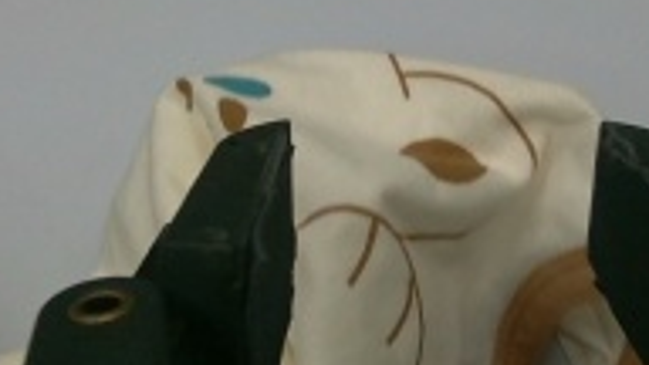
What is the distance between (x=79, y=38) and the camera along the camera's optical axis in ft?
0.994

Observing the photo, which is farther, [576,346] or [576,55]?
[576,55]

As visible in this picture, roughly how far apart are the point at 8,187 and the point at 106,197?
36 millimetres

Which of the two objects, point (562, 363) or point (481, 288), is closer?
point (481, 288)

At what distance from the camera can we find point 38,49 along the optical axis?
11.87 inches

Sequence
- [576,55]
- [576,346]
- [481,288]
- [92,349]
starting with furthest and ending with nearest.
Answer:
[576,55]
[576,346]
[481,288]
[92,349]

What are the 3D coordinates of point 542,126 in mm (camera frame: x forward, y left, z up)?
(169, -51, 13)

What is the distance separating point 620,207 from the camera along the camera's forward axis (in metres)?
0.086

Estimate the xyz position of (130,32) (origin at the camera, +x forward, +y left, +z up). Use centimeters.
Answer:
(30.2, 7.8, 6.1)

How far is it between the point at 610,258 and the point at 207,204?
49 mm

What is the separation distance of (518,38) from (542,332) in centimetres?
13.1

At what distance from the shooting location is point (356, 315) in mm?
139

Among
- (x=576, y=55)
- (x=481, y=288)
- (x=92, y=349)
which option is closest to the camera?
(x=92, y=349)

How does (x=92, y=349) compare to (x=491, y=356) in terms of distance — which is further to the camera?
(x=491, y=356)

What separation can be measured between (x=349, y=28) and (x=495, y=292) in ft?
0.491

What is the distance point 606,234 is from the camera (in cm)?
9.0

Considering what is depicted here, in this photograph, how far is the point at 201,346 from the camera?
0.240 ft

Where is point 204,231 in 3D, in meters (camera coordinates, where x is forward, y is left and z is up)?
(0.075, 0.012, -0.005)

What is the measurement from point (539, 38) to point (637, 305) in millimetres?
209

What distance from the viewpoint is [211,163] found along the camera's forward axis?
0.090 meters

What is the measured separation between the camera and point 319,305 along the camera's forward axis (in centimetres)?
13.6

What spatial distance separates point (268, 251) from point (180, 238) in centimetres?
1.0

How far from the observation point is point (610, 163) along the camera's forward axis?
0.088 meters
